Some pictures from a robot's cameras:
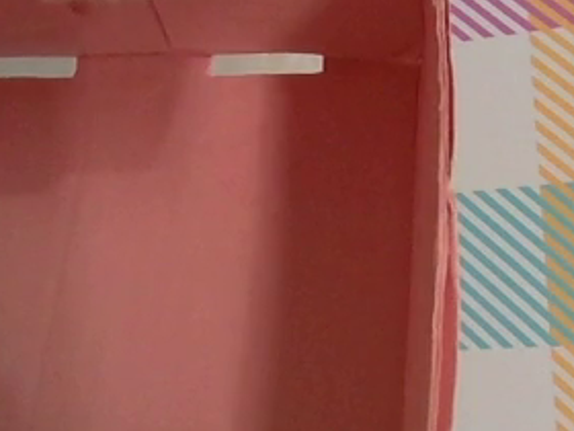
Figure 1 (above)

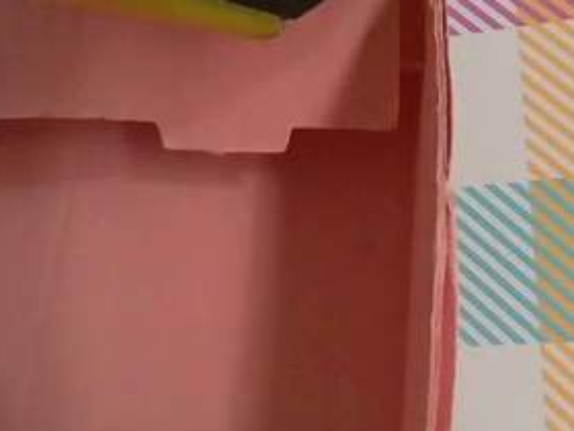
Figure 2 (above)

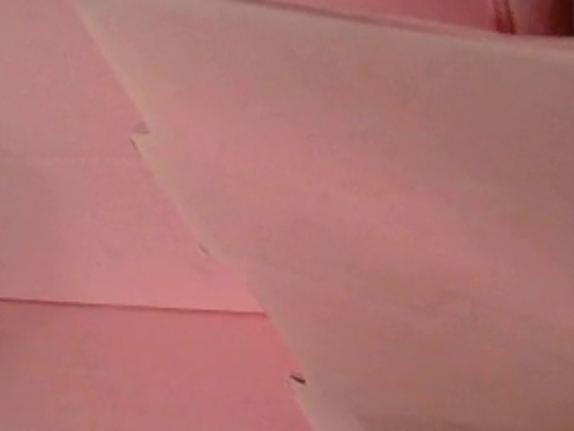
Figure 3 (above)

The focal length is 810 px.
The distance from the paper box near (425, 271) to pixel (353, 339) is 17 mm.
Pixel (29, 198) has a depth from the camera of 129 mm.
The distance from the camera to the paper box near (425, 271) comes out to 69 mm.
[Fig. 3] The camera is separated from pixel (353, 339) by 84 mm.
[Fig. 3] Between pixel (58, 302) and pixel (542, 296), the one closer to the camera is pixel (542, 296).
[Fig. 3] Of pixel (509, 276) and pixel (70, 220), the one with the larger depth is pixel (70, 220).
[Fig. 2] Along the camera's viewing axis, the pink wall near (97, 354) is 132 mm out.
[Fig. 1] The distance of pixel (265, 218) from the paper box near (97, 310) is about 31 mm.
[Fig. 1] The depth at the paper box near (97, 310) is 135 mm.
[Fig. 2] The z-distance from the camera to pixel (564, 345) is 402 mm.
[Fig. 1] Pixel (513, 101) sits 434 mm from the camera.
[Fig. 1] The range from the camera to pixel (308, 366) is 123 mm.
